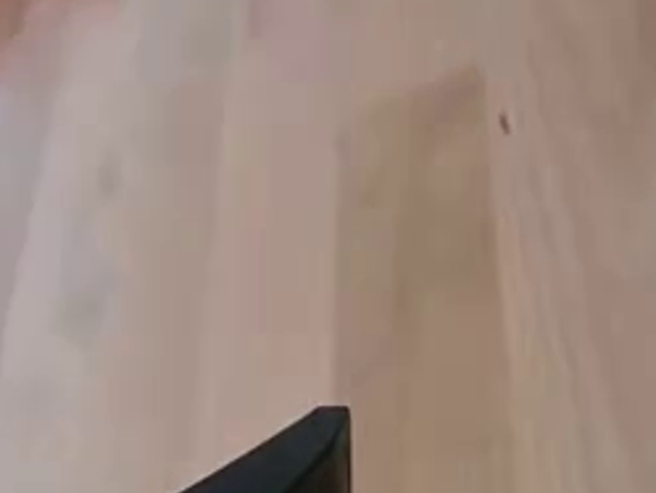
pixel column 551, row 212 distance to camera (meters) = 0.198
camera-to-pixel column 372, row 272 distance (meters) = 0.225
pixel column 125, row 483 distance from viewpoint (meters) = 0.246
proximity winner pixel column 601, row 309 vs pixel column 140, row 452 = pixel column 601, row 309
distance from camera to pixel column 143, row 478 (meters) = 0.243
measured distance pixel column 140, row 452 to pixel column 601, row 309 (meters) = 0.138
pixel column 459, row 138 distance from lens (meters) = 0.226
